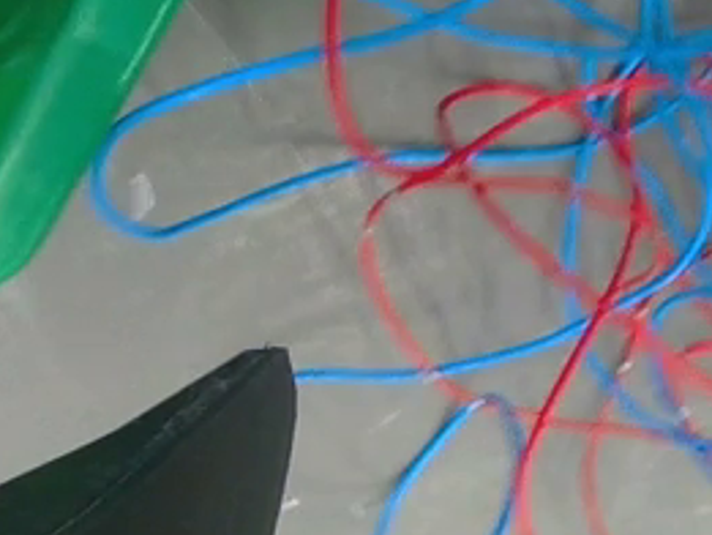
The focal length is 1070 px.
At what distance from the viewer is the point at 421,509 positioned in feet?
0.88

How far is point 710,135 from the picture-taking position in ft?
0.73

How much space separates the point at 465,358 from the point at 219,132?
0.251ft

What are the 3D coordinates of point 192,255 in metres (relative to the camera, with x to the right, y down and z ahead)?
(-0.033, -0.003, 0.231)

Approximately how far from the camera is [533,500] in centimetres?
26.9

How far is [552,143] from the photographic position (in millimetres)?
222

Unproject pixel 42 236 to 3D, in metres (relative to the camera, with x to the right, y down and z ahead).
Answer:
(-0.044, -0.005, 0.159)

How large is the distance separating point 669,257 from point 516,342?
0.132 feet

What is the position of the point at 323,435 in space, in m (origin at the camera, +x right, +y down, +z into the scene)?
(-0.007, 0.039, 0.255)

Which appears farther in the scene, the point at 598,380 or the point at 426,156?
the point at 598,380

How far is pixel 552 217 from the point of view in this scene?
23.0 cm

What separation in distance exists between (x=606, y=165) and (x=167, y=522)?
147mm

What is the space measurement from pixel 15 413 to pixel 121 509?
0.16 m

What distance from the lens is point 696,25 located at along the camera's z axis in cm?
21.1

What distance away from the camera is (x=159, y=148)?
0.22 meters

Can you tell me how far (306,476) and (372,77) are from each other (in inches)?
3.96

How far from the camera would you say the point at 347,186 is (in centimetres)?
22.5

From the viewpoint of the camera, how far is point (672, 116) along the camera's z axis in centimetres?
22.0

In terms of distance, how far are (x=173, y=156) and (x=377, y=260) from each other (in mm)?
48
